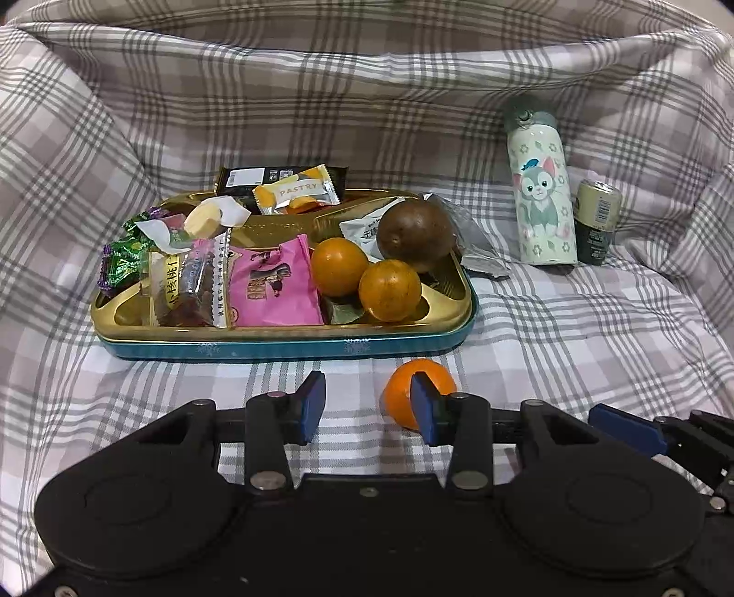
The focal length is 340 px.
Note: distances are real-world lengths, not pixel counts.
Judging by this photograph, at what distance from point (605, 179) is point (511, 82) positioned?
17.6 cm

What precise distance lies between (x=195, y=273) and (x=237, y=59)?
199mm

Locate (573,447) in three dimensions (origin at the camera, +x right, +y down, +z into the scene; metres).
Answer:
(0.047, 0.034, 0.063)

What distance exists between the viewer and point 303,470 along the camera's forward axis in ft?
0.554

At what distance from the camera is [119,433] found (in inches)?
6.32

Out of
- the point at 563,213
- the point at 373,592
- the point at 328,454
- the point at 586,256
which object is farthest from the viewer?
the point at 586,256

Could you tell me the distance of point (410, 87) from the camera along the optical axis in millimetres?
272

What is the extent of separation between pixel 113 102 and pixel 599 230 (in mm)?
566

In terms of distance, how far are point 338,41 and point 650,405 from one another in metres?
0.439

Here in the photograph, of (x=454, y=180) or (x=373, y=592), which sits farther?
(x=454, y=180)

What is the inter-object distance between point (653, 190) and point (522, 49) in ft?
0.770

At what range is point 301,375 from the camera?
0.213 meters

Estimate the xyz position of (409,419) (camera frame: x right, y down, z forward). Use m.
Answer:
(0.022, 0.066, 0.180)

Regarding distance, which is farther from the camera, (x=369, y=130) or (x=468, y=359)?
(x=369, y=130)

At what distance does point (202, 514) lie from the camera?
1.81 inches

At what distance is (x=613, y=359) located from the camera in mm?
235

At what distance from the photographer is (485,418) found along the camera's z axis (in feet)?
0.285

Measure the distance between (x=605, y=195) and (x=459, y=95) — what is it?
7.49 inches

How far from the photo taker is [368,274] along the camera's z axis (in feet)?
0.665

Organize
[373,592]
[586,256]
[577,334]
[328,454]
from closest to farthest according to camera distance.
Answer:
[373,592], [328,454], [577,334], [586,256]

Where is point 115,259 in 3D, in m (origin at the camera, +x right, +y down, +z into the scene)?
(-0.209, -0.032, 0.223)

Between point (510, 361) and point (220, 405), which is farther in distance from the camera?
point (510, 361)

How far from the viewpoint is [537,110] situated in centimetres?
29.9
